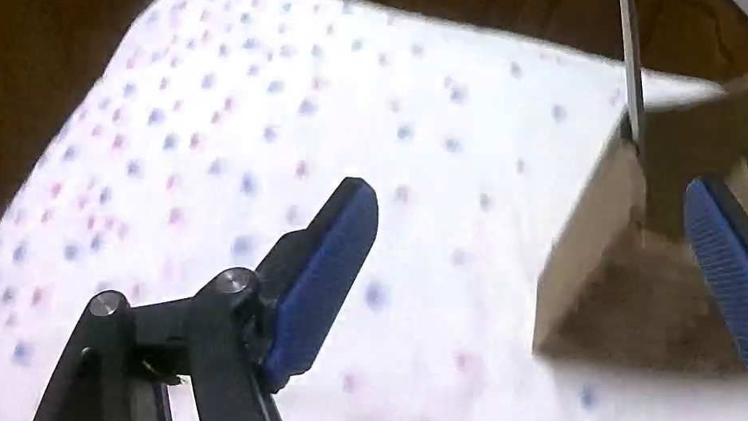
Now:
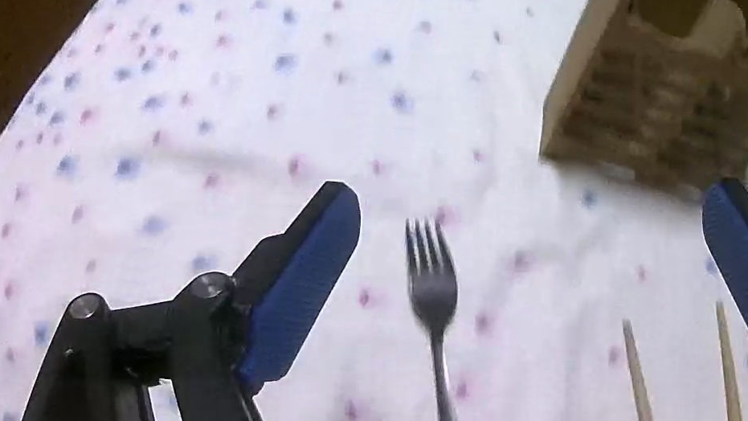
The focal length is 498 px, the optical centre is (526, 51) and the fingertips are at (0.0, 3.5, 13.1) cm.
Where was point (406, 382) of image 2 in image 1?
out of view
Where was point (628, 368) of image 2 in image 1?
out of view
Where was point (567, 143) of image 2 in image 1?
[564, 340]
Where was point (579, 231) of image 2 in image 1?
out of view
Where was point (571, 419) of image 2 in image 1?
out of view
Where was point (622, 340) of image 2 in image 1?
out of view
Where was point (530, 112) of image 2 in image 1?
[523, 298]
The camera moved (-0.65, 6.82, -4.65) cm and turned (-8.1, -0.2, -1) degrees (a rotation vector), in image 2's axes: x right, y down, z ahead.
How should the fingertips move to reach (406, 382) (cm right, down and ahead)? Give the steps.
Same point in image 1: out of view, so can't triangulate
Estimated depth ≈ 18.0 cm
Right of the camera ≈ -5.3 cm
Down from the camera ≈ 14.7 cm
Offset = (right, down, depth) - fingertips = (-5.3, 14.7, 18.0) - (0.0, 3.5, 13.1) = (-5.3, 11.2, 4.9) cm
Is that point where the fingertips would close? no
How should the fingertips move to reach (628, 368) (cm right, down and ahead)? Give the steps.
Same point in image 1: out of view, so can't triangulate
Estimated depth ≈ 21.8 cm
Right of the camera ≈ 5.4 cm
Down from the camera ≈ 16.6 cm
Offset = (right, down, depth) - fingertips = (5.4, 16.6, 21.8) - (0.0, 3.5, 13.1) = (5.4, 13.1, 8.7) cm
Is that point where the fingertips would close? no
